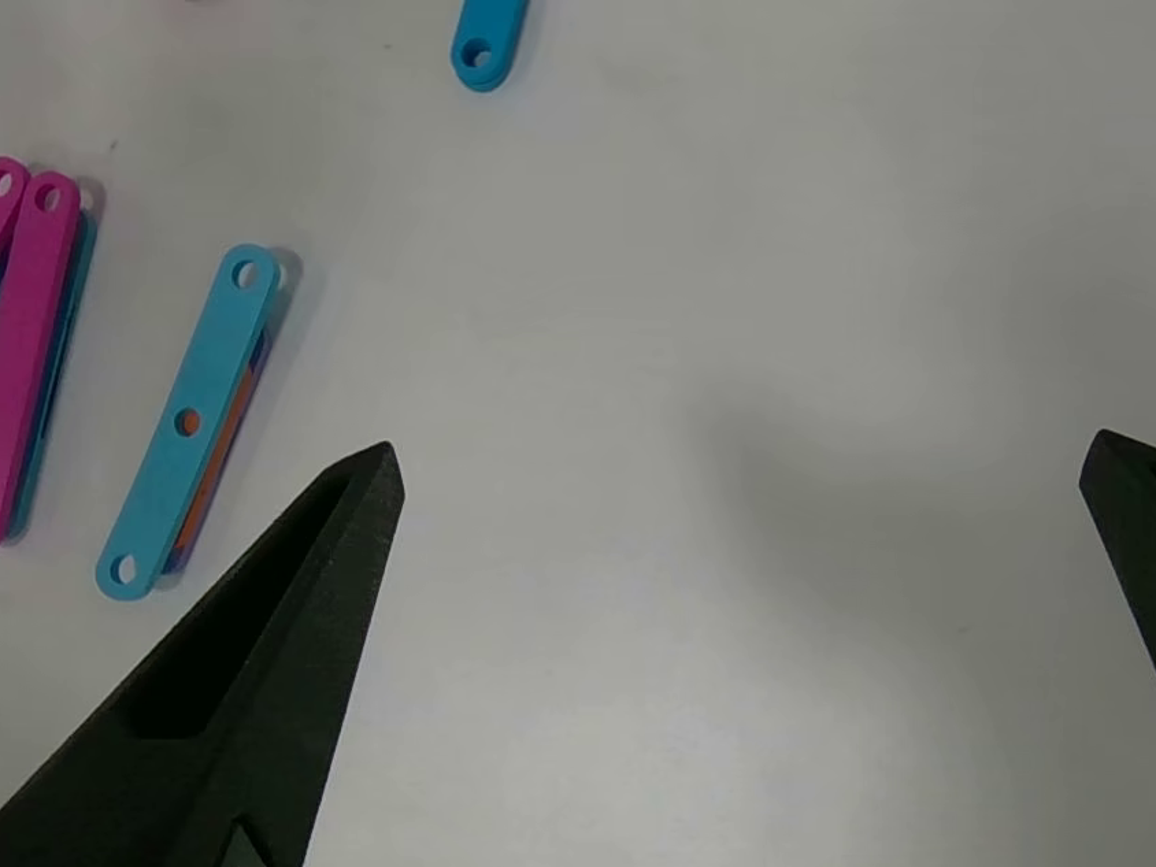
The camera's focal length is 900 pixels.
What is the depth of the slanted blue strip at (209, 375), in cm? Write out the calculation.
True size ≈ 11.7 cm
Edges: (118, 598), (261, 249)
Size in pixels = √((261 - 118)² + (598 - 249)²) = 377 px
Distance = focal length · true size / size in pixels = 900 · 11.7 / 377 = 27.9 cm
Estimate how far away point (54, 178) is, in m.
0.295
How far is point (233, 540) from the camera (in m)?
0.285
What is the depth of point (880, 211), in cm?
25.7
